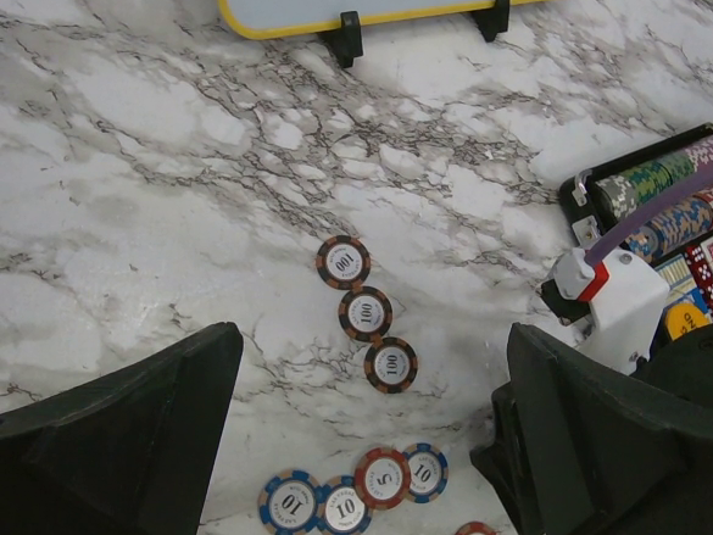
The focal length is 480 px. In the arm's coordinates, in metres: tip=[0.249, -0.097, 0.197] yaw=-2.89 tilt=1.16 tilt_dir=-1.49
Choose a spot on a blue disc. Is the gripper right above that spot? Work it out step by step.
Blue disc: at (288, 501)
Where the gripper would land: (281, 368)
Error right in the image: about 0.008 m
Error up in the image: about -0.083 m
Image right, in the arm's axes = (cos(yaw), sin(yaw)) = (cos(-2.89), sin(-2.89)) = (-0.969, -0.249)
Image up, in the arm's axes = (-sin(yaw), cos(yaw)) = (0.249, -0.969)
Move = error right * image right + error up * image up = 0.008 * (-0.969, -0.249) + (-0.083) * (0.249, -0.969) = (-0.028, 0.078) m
Target = tip + move = (0.249, -0.097) + (-0.028, 0.078) = (0.221, -0.019) m
Distance to move = sqrt((-0.028)^2 + 0.078^2) = 0.083 m
Lined up (within 0.02 m)? 0.083 >= 0.02, so no
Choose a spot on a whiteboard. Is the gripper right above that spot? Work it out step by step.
Whiteboard: at (263, 7)
Where the gripper would land: (281, 368)
Error right in the image: about -0.033 m
Error up in the image: about 0.238 m
Image right, in the arm's axes = (cos(yaw), sin(yaw)) = (cos(-2.89), sin(-2.89)) = (-0.969, -0.249)
Image up, in the arm's axes = (-sin(yaw), cos(yaw)) = (0.249, -0.969)
Move = error right * image right + error up * image up = -0.033 * (-0.969, -0.249) + 0.238 * (0.249, -0.969) = (0.091, -0.222) m
Target = tip + move = (0.249, -0.097) + (0.091, -0.222) = (0.340, -0.319) m
Distance to move = sqrt(0.091^2 + (-0.222)^2) = 0.240 m
Lined up (within 0.02 m)? 0.240 >= 0.02, so no
